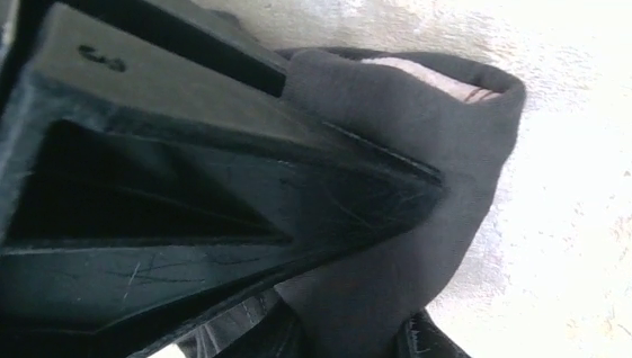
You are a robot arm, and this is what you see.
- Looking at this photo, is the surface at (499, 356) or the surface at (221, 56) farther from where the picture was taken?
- The surface at (499, 356).
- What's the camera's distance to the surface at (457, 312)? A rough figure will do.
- 0.15 m.
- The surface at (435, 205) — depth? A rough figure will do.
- 0.11 m.
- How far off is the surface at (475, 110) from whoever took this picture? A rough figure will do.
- 0.10 m.
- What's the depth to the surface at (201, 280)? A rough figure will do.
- 0.10 m.
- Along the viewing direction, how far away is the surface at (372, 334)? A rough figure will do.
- 0.11 m.
